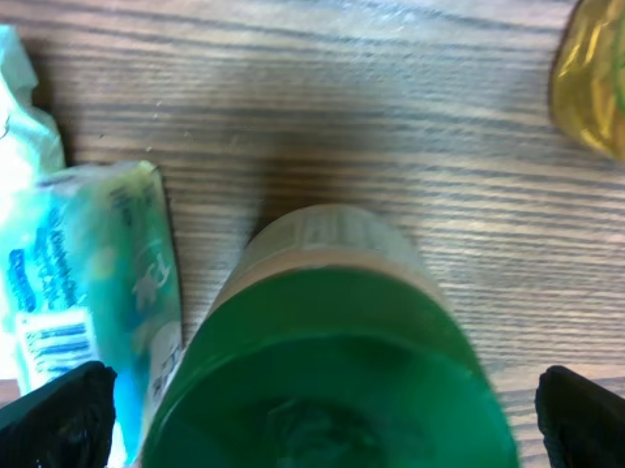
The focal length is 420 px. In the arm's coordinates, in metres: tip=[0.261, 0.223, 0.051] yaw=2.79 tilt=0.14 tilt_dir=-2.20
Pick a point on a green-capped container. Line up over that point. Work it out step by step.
Green-capped container: pixel (328, 330)
Going straight down, the gripper lands at: (329, 280)
Gap right in the picture ~ -0.002 m
Gap up in the picture ~ 0.030 m, ignoring height (the point only appears below the landing spot because of the viewpoint)
Picture right, in the arm's axes = (cos(yaw), sin(yaw)) = (cos(2.79), sin(2.79)) = (-0.939, 0.344)
Picture up, in the arm's axes = (-sin(yaw), cos(yaw)) = (-0.344, -0.939)
Move = gap right * picture right + gap up * picture up = -0.002 * (-0.939, 0.344) + 0.030 * (-0.344, -0.939) = (-0.008, -0.029) m
Goal = tip + move = (0.261, 0.223) + (-0.008, -0.029) = (0.253, 0.194) m
Distance to move = sqrt((-0.008)**2 + (-0.029)**2) = 0.030 m
Lined up already (within 0.02 m)? 0.030 >= 0.02, so no
